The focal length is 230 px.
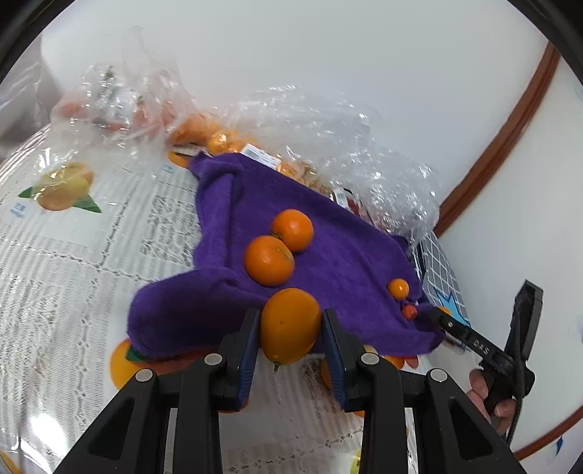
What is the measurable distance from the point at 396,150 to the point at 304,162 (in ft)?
0.935

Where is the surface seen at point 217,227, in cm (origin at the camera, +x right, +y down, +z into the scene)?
(-5.2, -0.7, 15.8)

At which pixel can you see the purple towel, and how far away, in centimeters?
(332, 265), 27.3 centimeters

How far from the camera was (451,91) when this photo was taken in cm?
40.8

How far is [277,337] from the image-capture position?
3.94 inches

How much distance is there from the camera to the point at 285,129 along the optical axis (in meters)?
0.361

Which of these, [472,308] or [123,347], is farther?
[472,308]

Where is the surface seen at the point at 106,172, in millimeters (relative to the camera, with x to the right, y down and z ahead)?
(-177, -67, 166)

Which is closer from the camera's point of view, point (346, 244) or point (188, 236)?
point (188, 236)

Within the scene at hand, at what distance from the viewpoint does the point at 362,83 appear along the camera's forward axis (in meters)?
0.381

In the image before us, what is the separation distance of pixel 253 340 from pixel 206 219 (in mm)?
117

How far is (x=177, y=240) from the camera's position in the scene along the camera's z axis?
171mm

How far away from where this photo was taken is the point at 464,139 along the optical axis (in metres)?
0.516

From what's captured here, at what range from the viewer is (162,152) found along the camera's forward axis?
243mm

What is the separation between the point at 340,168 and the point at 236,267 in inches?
11.93

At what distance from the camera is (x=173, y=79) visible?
0.207 metres

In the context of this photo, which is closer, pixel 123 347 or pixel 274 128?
pixel 123 347

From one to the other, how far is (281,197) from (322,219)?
2.89 inches
